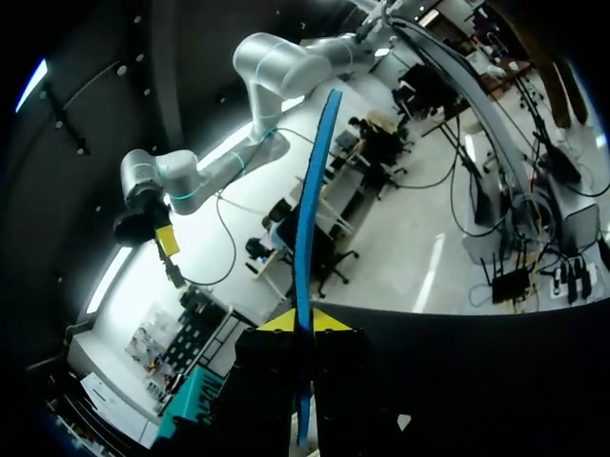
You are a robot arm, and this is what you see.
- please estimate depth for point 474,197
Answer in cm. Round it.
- 68 cm
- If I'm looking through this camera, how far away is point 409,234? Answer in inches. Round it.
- 68 in
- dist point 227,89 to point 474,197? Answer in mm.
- 3932 mm
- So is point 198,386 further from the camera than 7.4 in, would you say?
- Yes
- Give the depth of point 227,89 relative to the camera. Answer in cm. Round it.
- 279 cm
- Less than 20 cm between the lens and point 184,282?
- No
